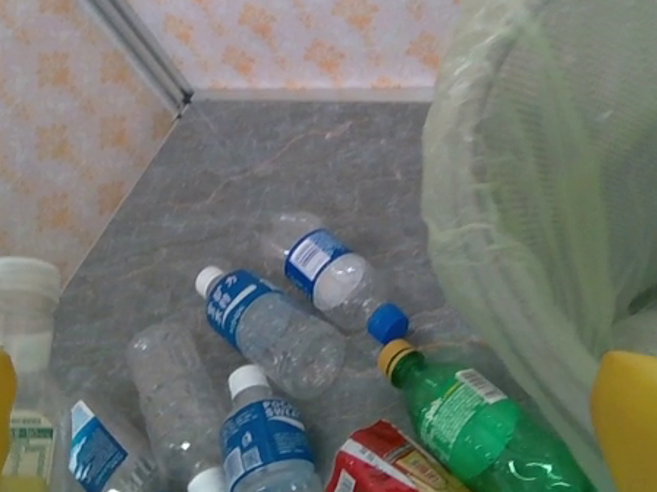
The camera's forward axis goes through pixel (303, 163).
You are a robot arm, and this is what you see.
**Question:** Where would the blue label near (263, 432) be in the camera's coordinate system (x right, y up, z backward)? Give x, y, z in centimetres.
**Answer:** (-2.8, -18.8, -39.9)

